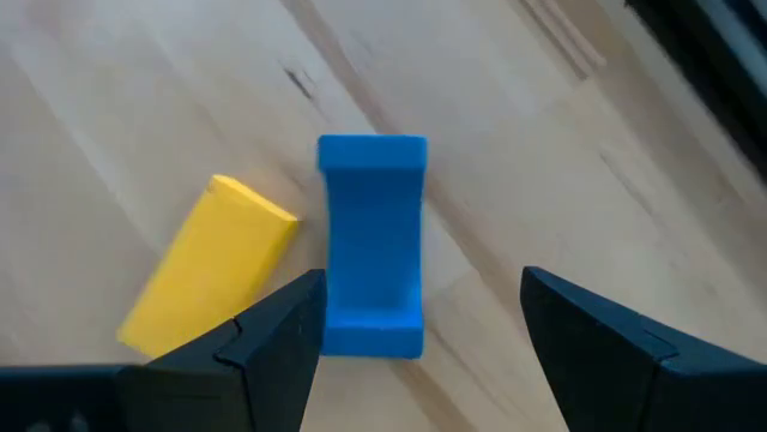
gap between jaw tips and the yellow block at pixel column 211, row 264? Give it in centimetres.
about 6.9 centimetres
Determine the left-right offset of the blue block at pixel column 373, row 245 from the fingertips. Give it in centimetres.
left: 1.6 centimetres
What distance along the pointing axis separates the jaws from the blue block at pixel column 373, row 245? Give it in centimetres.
about 1.3 centimetres
